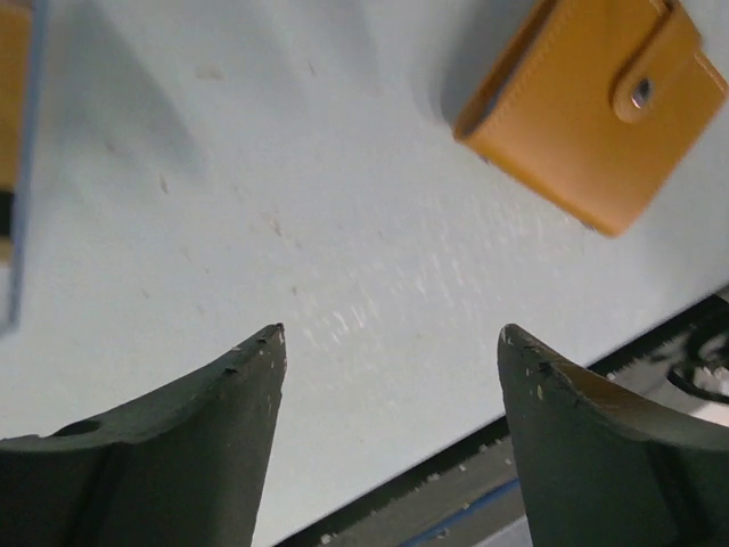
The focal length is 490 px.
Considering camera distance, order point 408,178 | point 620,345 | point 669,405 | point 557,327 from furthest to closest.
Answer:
point 669,405, point 620,345, point 557,327, point 408,178

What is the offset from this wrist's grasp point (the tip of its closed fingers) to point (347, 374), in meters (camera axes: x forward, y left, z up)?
(0.084, 0.015, -0.028)

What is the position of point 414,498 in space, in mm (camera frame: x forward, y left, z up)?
(313, -32, -145)

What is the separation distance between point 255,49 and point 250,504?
123 millimetres

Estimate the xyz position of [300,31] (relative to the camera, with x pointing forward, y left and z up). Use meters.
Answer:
(0.146, 0.019, 0.072)

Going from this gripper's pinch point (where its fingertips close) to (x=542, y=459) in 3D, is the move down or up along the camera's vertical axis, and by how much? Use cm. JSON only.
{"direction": "down", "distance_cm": 1.9}

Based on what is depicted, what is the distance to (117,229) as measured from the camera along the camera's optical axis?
0.530 ft

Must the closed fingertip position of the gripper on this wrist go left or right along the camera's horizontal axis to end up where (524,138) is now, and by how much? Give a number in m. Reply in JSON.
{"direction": "right", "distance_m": 0.049}

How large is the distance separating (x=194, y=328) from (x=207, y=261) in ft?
0.099

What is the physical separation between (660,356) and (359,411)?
0.713ft

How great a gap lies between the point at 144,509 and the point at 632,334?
306 millimetres

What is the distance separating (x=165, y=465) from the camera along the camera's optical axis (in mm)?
72

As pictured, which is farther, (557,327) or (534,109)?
(557,327)

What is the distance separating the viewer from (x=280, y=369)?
142mm

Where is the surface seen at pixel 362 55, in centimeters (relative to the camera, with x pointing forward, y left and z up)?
(15.6, 0.0, 6.9)

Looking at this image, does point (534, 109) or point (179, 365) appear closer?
point (534, 109)

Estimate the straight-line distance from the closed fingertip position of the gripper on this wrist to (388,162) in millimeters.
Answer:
67

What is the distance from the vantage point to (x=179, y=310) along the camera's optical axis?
185mm

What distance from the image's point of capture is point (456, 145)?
184mm

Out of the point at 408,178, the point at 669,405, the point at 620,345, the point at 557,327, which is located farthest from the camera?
the point at 669,405

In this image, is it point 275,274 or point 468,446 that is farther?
point 468,446

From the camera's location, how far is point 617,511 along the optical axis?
6.5cm

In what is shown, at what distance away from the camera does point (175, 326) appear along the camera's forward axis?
188 mm

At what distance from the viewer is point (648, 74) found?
0.567 ft

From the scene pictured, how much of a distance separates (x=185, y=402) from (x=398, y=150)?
0.394ft

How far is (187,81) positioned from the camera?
14.5 centimetres

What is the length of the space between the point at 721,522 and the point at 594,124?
161mm
